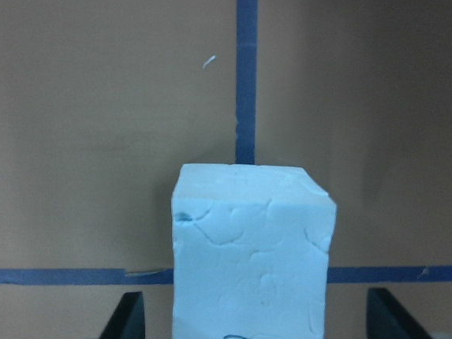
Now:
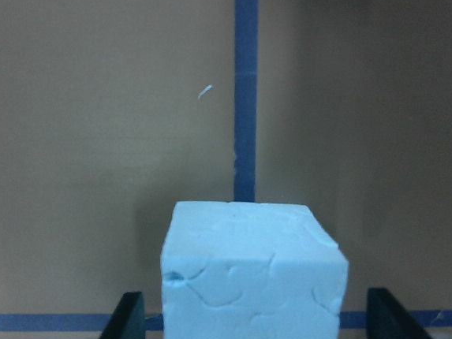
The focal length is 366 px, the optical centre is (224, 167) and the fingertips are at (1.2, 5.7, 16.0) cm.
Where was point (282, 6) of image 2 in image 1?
out of view
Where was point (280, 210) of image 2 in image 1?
[277, 170]
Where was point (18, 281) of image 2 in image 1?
[37, 238]
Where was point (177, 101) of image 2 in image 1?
[184, 70]
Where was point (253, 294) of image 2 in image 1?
[252, 233]
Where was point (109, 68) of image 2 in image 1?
[121, 39]
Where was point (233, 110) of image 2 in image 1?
[234, 79]
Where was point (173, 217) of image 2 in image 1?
[181, 174]
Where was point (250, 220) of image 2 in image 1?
[250, 177]
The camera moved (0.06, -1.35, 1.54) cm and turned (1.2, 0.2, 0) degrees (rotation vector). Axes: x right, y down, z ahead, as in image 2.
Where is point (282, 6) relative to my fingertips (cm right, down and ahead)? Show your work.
In image 1: out of view, so can't triangulate
Depth by eye ~ 15.4 cm
Right of the camera = (x - centre x) * depth / focal length = (282 - 224) * 15.4 / 366 = 2.4 cm
Down from the camera = (y - centre y) * depth / focal length = (6 - 167) * 15.4 / 366 = -6.8 cm
Offset = (right, down, depth) - fingertips = (2.4, -6.8, 15.4) - (1.2, 5.7, 16.0) = (1.2, -12.5, -0.6) cm
Is that point where the fingertips would close? no
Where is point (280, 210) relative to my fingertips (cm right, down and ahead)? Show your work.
In image 1: (277, 170)
Lens distortion: small
Without the rotation = (277, 170) rotated by (-1.2, -0.2, 0) degrees = (276, 178)
Parallax in y = 178 - 210 = -32 px
Pixels from centre = 178 - 167 = 11 px
Depth = (focal length * move down - pixels from centre * move ahead) / parallax = (366 * (-1.35) - 11 * 1.54) / (-32) = (-494.1 - 16.94) / (-32) = -511.04 / (-32) = 16.0 cm
Right of the camera = (x - centre x) * depth / focal length = (280 - 224) * 16.0 / 366 = 2.4 cm
Down from the camera = (y - centre y) * depth / focal length = (210 - 167) * 16.0 / 366 = 1.9 cm
Offset = (right, down, depth) - fingertips = (2.4, 1.9, 16.0) - (1.2, 5.7, 16.0) = (1.2, -3.8, 0.0) cm
Is that point where the fingertips would close? no
